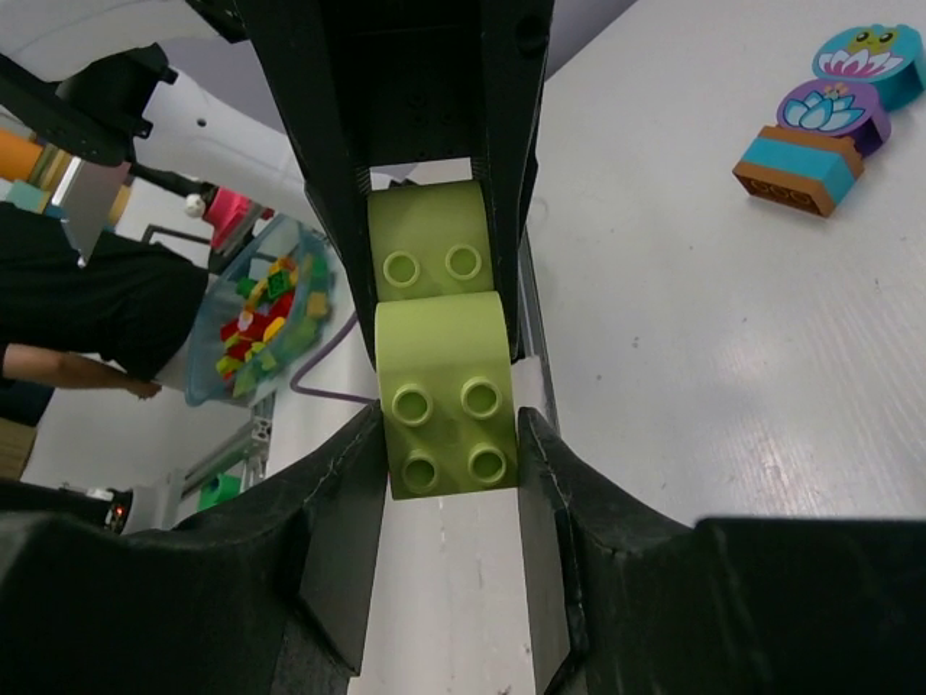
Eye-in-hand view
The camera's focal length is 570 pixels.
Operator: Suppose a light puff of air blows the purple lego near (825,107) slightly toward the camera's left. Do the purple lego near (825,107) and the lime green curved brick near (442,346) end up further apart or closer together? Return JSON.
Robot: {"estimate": "closer together"}
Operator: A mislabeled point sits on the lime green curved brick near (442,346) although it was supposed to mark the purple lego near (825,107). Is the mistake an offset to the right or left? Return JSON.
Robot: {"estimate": "left"}
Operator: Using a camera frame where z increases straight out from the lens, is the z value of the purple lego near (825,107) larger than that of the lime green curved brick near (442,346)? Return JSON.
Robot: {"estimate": "yes"}
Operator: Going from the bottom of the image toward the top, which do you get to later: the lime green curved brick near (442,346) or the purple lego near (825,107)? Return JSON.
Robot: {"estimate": "the purple lego"}
